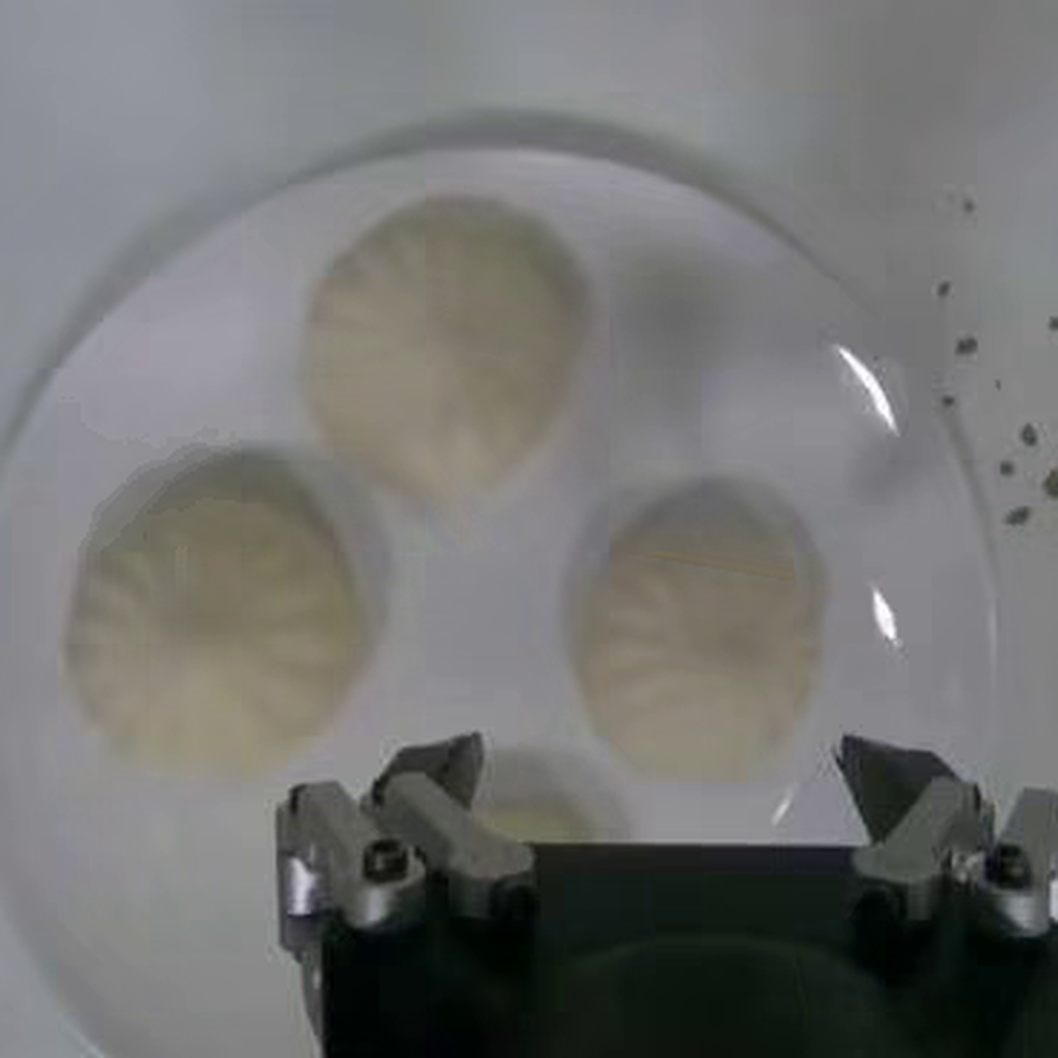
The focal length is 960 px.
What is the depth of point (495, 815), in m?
0.311
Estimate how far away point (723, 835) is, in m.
0.326
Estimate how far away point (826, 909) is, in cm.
15.2
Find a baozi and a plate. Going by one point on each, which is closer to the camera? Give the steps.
Baozi: at (452, 343), depth ≈ 29.9 cm
Plate: at (122, 375), depth ≈ 27.2 cm
Compare the depths: 27.2 < 29.9
Closer: plate
